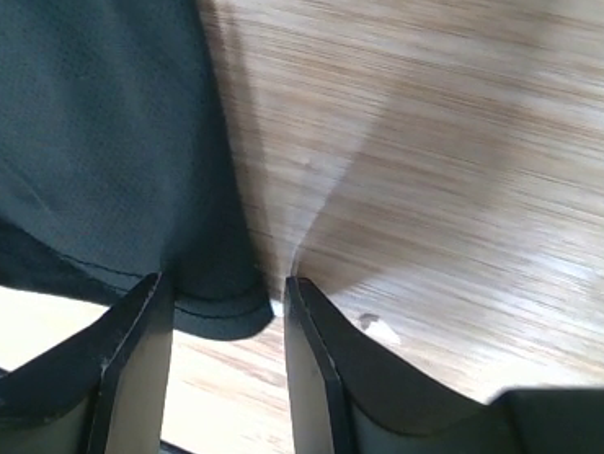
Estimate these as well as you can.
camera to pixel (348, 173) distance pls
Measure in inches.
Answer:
5.0 inches
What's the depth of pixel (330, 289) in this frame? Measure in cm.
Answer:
15.0 centimetres
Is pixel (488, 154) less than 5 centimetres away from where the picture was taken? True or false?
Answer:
false
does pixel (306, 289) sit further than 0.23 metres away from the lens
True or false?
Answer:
false
